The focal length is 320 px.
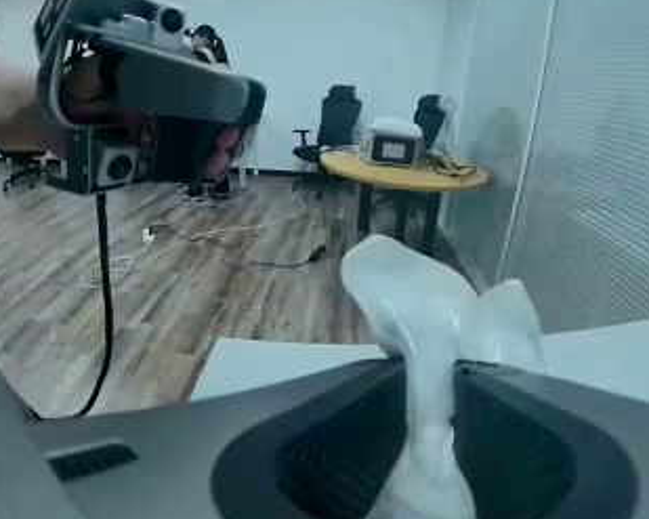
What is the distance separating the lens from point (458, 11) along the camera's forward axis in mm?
2104

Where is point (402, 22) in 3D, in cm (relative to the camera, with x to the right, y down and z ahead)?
(68.2, -250.9, 272.8)

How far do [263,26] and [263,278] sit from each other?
9.024 feet

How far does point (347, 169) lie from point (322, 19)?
246.7 centimetres

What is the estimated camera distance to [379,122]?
60.59 inches

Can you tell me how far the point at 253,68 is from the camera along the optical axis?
324.1cm

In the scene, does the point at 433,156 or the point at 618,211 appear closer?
the point at 618,211

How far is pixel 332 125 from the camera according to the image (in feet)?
10.824

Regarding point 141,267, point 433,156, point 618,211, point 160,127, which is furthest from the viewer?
point 141,267

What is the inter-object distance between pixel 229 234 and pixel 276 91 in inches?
70.28

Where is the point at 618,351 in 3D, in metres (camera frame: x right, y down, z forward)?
(0.505, 0.196, 0.411)

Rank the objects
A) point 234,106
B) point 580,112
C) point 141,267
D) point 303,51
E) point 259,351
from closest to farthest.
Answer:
point 234,106
point 259,351
point 580,112
point 141,267
point 303,51

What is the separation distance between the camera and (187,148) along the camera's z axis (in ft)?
0.640

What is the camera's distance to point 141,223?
2753mm

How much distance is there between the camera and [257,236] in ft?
8.529

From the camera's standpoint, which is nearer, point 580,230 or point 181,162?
point 181,162

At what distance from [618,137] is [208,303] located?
208.5cm

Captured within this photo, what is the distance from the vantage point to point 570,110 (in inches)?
34.71

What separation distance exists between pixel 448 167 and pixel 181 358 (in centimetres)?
168.8

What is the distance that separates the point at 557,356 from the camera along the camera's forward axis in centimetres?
43.6

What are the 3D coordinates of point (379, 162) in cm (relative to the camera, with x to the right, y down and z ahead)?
(27.5, -51.2, 162.3)

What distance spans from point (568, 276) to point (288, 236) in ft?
6.690

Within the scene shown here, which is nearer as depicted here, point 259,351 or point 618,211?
point 259,351
